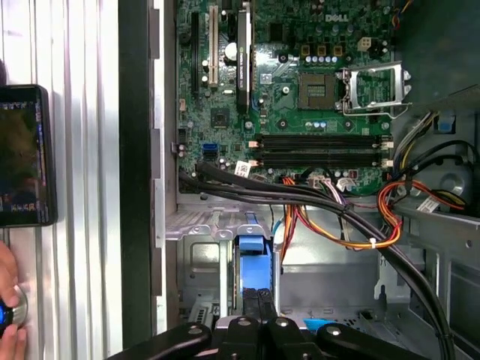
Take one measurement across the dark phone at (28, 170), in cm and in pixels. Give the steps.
Actual size ≈ 16.5 cm
Endpoints: (28, 85), (28, 226)
Size in pixels = 226 − 85 = 141 px
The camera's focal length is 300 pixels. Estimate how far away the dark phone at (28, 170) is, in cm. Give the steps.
Distance from the camera = focal length × actual size ÷ size in pixels = 300 × 16.5 ÷ 141 = 35.1 cm
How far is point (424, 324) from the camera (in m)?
0.279
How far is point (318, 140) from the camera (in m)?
0.335
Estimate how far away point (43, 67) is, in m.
0.352
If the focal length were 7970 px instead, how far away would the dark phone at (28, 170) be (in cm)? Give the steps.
Distance from the camera = focal length × actual size ÷ size in pixels = 7970 × 16.5 ÷ 141 = 932.7 cm
